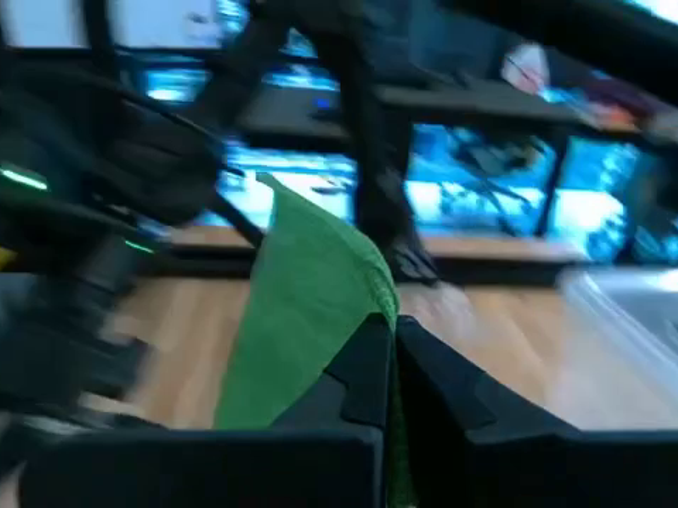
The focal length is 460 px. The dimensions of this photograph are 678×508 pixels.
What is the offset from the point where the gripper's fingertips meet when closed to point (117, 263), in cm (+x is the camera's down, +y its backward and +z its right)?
(-1.3, -17.5, -14.9)

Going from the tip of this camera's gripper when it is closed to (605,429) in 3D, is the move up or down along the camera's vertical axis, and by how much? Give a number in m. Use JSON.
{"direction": "down", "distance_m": 0.132}

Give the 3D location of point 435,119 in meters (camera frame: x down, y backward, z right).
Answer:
(-0.289, -0.972, 0.208)

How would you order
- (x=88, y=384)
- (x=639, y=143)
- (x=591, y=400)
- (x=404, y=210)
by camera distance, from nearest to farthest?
(x=88, y=384)
(x=591, y=400)
(x=404, y=210)
(x=639, y=143)

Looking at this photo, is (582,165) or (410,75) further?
(582,165)

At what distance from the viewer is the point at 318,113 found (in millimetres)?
1035

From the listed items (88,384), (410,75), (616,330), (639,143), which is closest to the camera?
(88,384)

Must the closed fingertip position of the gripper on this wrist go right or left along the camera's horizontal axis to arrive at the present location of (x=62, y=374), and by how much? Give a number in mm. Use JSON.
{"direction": "left", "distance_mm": 156}

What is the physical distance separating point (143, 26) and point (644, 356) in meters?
3.143

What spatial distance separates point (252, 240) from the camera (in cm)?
65.5

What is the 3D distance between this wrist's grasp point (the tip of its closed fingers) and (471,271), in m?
0.638

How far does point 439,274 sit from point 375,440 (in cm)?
67.3

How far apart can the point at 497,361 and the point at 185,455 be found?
0.553 metres

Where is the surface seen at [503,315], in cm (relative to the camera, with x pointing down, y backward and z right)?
(8.5, -62.7, 22.9)

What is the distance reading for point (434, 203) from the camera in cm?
291.5

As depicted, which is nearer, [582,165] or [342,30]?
[342,30]

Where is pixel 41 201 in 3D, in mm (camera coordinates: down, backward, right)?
(-28, -240, -155)

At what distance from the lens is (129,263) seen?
0.293 m

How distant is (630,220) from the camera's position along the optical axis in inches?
103.17

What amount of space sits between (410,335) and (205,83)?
30.3 centimetres

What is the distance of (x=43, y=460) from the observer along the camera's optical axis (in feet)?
0.117

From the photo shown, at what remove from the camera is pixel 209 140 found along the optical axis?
32.1 cm

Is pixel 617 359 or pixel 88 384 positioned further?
pixel 617 359

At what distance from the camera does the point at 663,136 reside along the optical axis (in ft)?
6.628

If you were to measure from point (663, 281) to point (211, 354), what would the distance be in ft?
1.535

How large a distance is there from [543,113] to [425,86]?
285mm

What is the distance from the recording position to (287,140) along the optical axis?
0.946 metres
